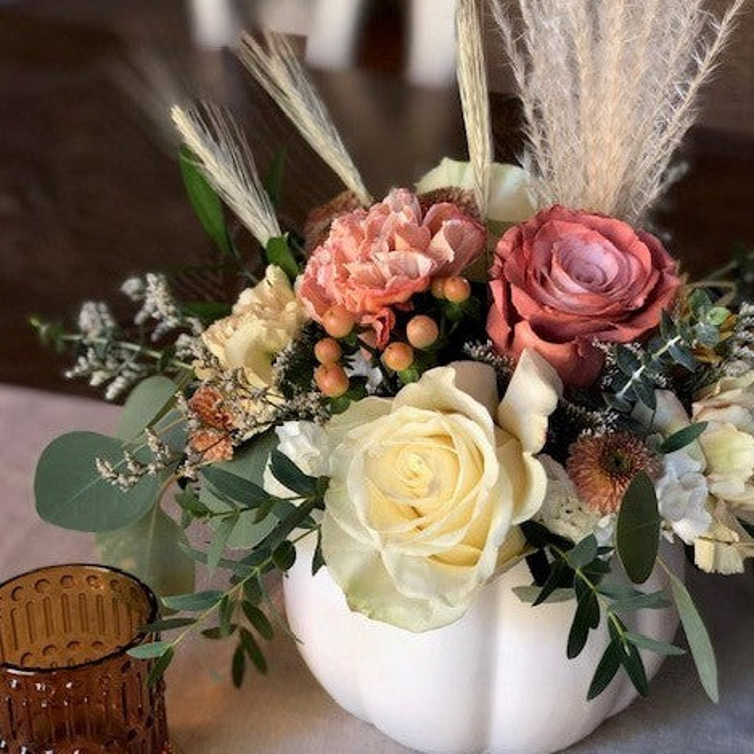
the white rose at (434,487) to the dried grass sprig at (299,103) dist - 0.186m
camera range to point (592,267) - 0.707m
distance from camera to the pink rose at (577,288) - 0.702m
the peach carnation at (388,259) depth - 0.704m
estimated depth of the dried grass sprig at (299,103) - 0.776m
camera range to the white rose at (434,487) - 0.669m
